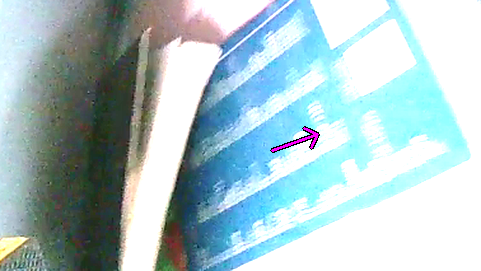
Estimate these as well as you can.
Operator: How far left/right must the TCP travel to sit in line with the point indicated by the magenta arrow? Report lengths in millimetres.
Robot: right by 17
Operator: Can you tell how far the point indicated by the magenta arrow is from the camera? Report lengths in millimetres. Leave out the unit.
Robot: 248
